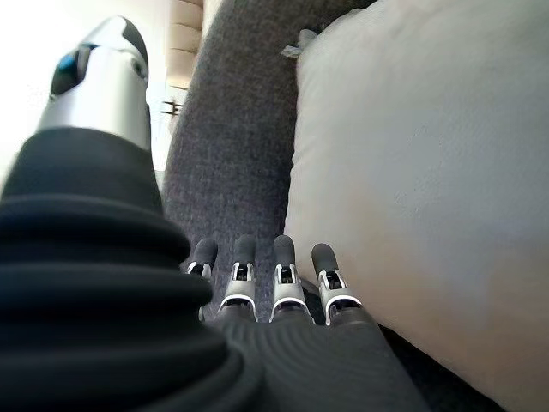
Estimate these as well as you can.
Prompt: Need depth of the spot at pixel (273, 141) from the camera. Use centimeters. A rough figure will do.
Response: 36 cm or so.

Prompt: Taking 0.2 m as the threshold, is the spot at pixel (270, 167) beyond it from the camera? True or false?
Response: true

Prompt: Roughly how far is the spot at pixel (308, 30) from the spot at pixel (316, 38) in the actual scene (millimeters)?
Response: Looks like 16 mm.

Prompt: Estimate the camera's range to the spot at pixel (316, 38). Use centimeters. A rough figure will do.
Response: 28 cm.

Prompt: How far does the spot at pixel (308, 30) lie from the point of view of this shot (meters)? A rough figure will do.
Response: Looks like 0.29 m.

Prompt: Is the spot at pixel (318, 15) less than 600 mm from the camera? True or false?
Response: true

